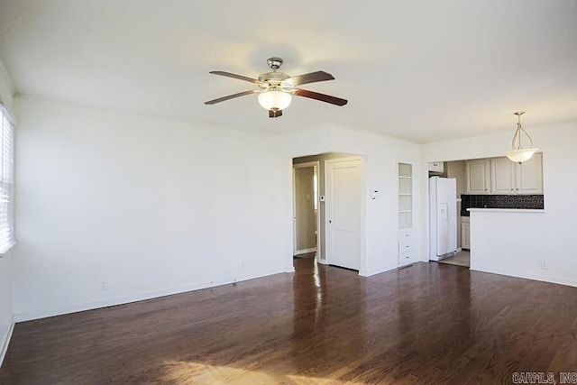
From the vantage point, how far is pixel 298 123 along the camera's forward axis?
4887mm

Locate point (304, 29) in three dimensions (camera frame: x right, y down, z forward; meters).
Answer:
(0.10, -1.06, 2.13)

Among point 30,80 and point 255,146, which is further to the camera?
point 255,146

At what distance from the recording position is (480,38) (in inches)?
88.7

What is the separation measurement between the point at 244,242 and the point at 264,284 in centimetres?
76

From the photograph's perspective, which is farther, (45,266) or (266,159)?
(266,159)

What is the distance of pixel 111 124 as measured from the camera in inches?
164

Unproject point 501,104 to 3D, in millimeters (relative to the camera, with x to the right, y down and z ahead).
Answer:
(2485, -1030, 3830)

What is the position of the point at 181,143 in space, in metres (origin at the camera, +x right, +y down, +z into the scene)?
(-1.54, -0.70, 4.74)

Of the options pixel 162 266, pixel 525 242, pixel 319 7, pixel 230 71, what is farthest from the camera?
pixel 525 242

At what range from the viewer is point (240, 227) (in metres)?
5.34

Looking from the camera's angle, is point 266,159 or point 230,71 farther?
point 266,159

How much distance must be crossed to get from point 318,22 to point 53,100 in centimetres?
336

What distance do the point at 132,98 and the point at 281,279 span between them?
3.45m

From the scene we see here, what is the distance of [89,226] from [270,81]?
3.00 metres

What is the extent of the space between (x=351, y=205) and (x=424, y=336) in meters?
3.13

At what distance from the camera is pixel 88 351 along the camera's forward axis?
9.74 feet

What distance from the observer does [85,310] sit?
3945 millimetres

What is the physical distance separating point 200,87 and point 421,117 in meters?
2.96

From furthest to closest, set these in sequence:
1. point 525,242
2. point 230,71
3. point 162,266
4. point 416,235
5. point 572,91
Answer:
1. point 416,235
2. point 525,242
3. point 162,266
4. point 572,91
5. point 230,71

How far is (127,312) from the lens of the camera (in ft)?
12.9

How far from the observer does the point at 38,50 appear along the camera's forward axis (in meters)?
2.46

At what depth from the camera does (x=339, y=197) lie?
632 cm
